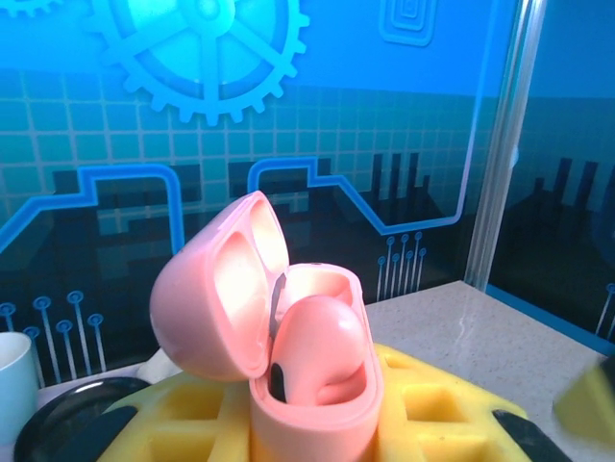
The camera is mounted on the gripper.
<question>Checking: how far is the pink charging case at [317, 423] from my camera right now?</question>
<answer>About 0.051 m.</answer>
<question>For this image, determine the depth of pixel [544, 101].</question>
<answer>About 0.714 m.</answer>
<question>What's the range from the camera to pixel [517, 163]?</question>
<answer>About 0.775 m.</answer>
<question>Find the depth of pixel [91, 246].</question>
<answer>About 0.485 m.</answer>
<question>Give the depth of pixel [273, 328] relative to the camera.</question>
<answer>About 0.071 m.</answer>
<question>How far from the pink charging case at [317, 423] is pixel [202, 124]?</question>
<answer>About 0.508 m.</answer>
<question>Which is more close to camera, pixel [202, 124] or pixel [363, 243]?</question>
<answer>Pixel [202, 124].</answer>
